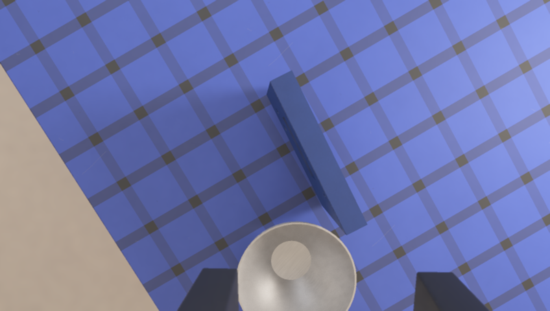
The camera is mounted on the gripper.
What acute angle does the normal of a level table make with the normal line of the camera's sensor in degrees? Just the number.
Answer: 5
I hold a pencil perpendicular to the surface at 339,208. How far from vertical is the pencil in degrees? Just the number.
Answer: 0
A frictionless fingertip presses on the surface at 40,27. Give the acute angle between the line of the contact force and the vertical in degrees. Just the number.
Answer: 0
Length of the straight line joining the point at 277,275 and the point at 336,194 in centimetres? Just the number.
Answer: 17
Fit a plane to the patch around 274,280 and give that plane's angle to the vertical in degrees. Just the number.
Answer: 44
